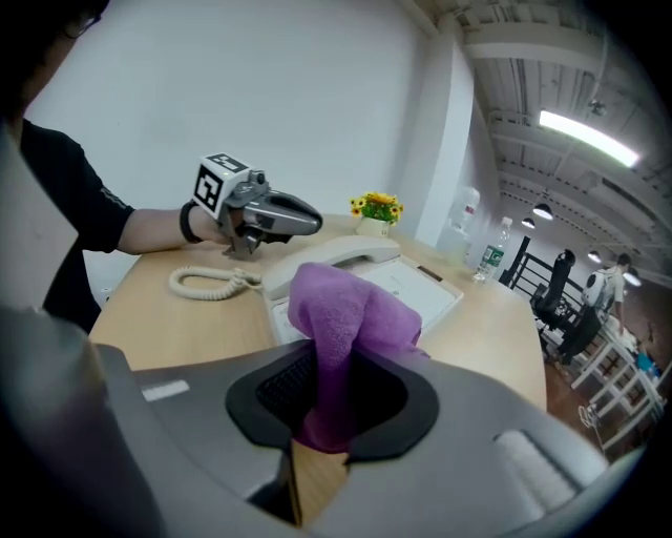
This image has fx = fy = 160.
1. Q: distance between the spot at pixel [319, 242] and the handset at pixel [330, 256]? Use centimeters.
27.0 centimeters.
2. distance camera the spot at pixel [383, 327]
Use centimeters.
9.9 centimeters.
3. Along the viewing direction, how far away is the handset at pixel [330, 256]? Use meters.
0.181 meters.
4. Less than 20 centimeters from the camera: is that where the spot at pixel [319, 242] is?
Nope.
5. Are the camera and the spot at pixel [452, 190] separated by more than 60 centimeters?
Yep.
